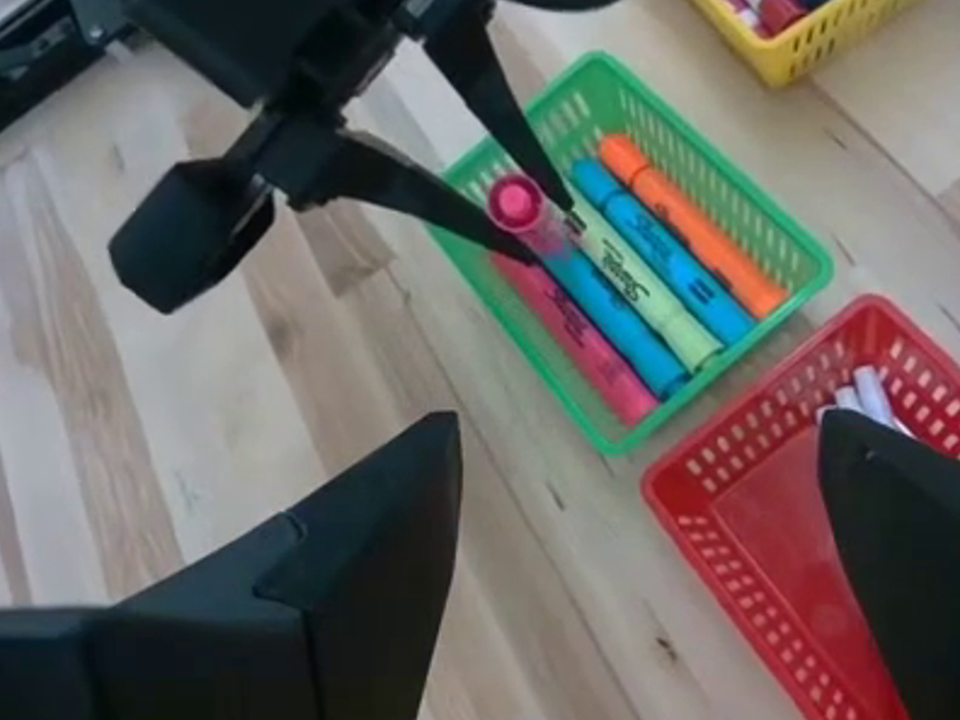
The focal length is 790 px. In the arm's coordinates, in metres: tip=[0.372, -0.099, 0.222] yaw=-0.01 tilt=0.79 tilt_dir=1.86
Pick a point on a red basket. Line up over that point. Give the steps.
Red basket: at (733, 490)
Spot straight below the gripper: (754, 560)
Offset right in the picture ≈ -0.007 m
Offset up in the picture ≈ 0.027 m
Picture right, in the arm's axes = (cos(yaw), sin(yaw)) = (cos(-0.01), sin(-0.01)) = (1.000, -0.010)
Picture up, in the arm's axes = (-sin(yaw), cos(yaw)) = (0.010, 1.000)
Move = offset right × picture right + offset up × picture up = -0.007 × (1.000, -0.010) + 0.027 × (0.010, 1.000) = (-0.007, 0.027) m
Goal = tip + move = (0.372, -0.099) + (-0.007, 0.027) = (0.365, -0.072) m
Distance to move = √((-0.007)² + 0.027²) = 0.028 m
Lined up before the move (within 0.02 m)? 0.028 ≥ 0.02, so no
